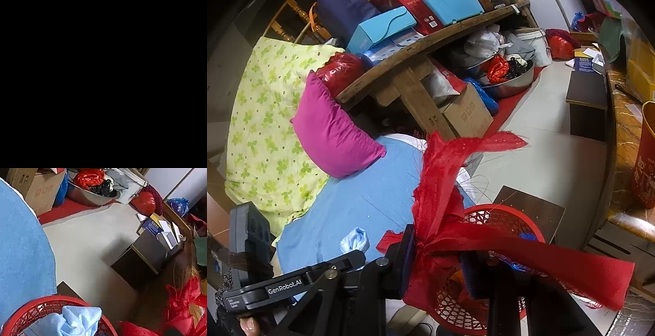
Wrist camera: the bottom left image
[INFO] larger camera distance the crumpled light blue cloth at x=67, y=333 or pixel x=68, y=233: Pixel x=68, y=233
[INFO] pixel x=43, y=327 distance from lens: 107 millimetres
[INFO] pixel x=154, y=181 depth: 2110 millimetres
